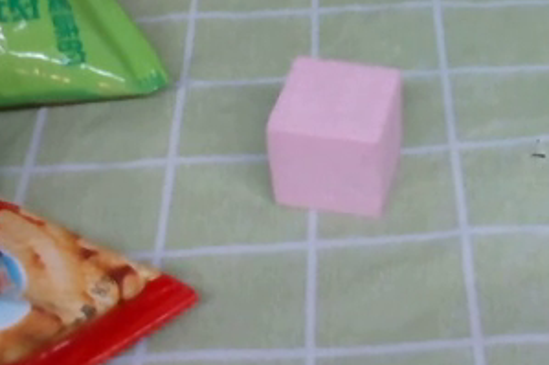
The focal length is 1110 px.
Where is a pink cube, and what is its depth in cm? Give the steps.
Position in the image: (333, 132)
Edge pixels: (325, 209), (343, 63)
Size in pixels = sqrt((343 - 325)^2 + (209 - 63)^2) = 147 px
Real size ≈ 4.9 cm
Distance = focal length * real size / size in pixels = 1110 * 4.9 / 147 = 37.0 cm
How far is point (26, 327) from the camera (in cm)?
29.7
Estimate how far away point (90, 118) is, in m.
0.404
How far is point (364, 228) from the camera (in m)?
0.365
